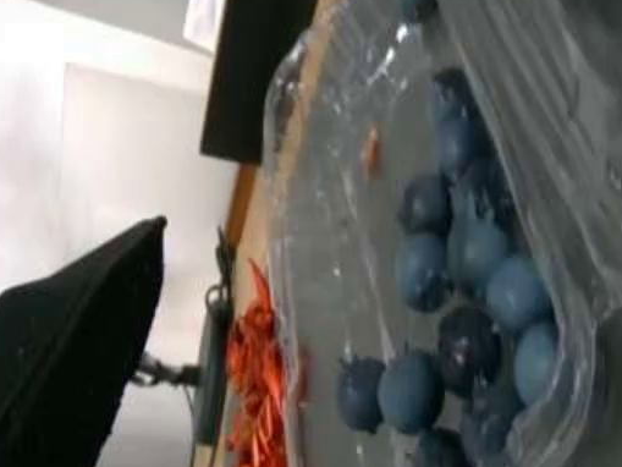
Query: Give me the depth of point (577, 160).
Result: 160mm.
Query: Guess how far point (204, 170) is from the lens.
Result: 807mm.
Query: distance point (92, 37) and point (223, 170)
Result: 201mm.
Query: Which is nearer in depth, point (92, 37) or point (157, 448)?
Result: Point (92, 37).
